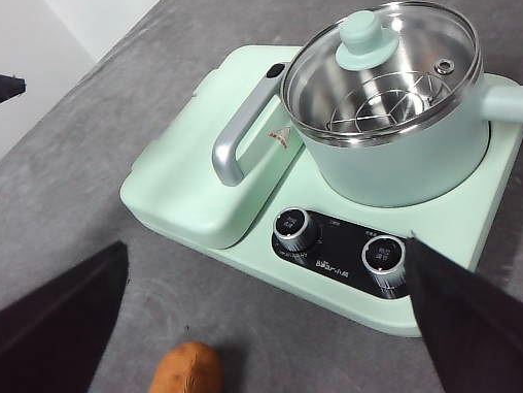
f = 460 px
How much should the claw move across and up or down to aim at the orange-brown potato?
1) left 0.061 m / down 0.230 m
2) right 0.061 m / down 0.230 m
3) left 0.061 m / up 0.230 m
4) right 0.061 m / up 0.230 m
1
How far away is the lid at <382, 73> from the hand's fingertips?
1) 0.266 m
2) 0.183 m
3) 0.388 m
1
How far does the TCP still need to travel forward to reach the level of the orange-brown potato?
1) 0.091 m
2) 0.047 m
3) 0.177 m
3
